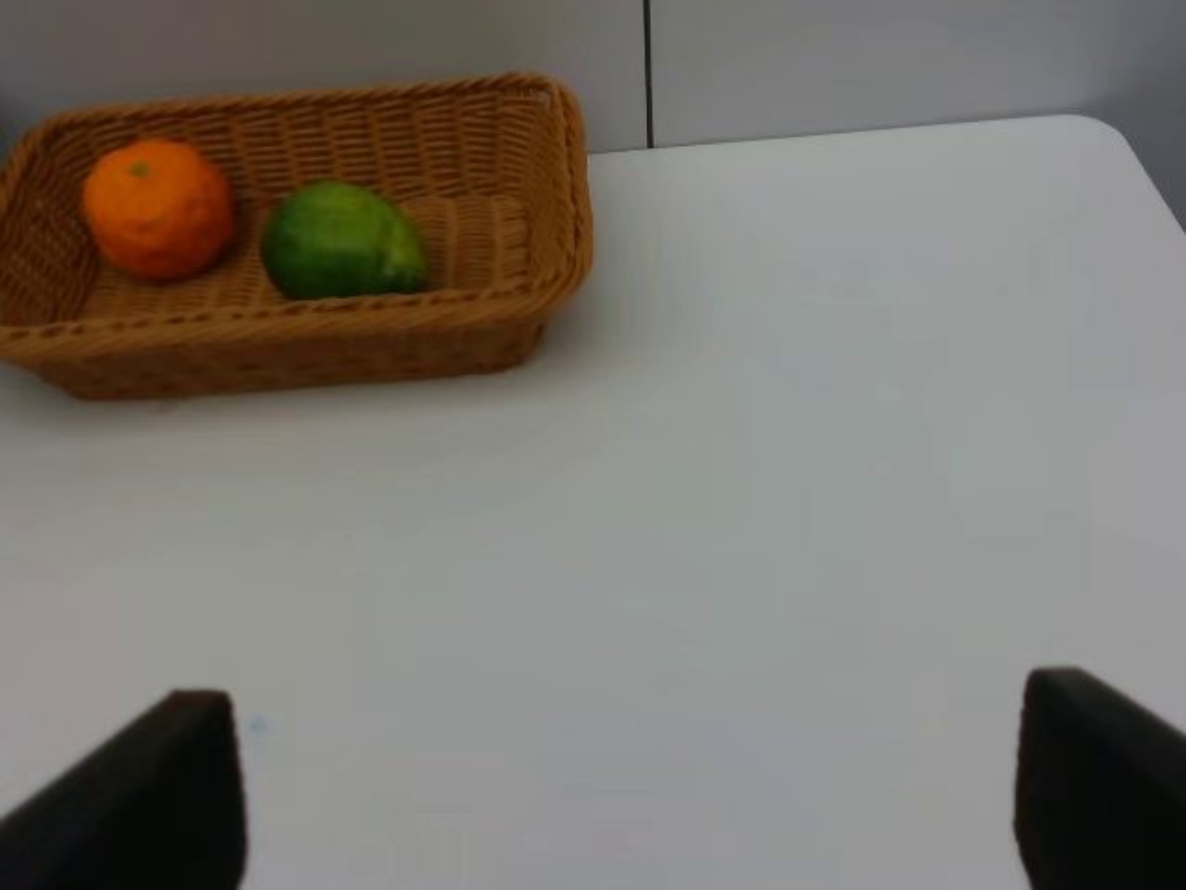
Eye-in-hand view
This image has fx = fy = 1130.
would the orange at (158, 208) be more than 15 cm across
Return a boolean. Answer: False
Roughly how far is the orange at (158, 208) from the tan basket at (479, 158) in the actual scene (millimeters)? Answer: ~181 mm.
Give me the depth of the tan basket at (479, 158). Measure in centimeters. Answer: ~66.2 cm.
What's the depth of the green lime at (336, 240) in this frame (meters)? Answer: ~0.547 m.
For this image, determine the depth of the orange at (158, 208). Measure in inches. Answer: ~22.7 in.
